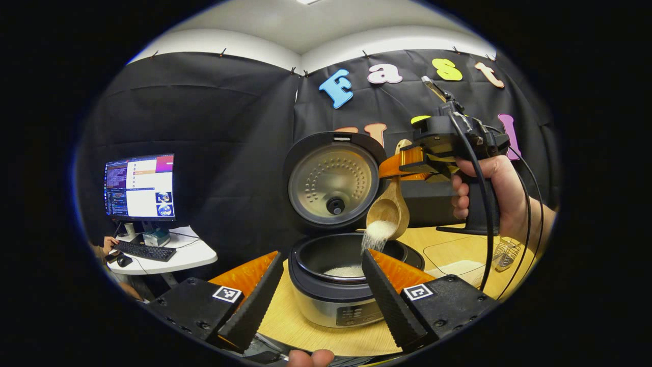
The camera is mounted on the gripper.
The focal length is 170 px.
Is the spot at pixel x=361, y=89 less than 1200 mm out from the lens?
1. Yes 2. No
1

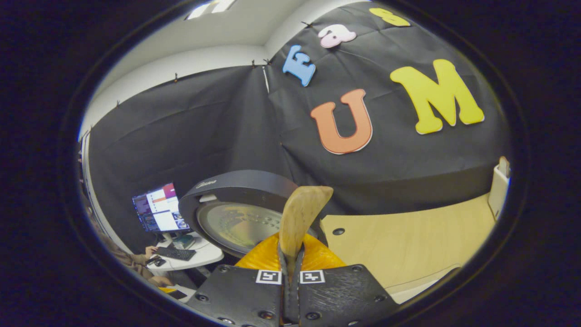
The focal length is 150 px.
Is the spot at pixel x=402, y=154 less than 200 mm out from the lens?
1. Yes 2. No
2

